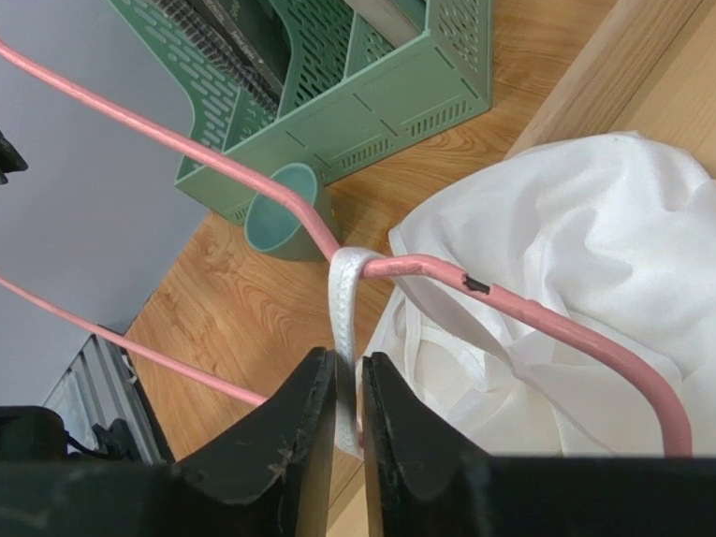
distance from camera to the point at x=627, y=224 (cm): 32.4
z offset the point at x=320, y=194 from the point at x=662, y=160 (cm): 18.7
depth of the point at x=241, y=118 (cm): 61.8
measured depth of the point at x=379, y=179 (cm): 55.3
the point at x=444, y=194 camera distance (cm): 38.9
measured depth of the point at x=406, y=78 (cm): 47.8
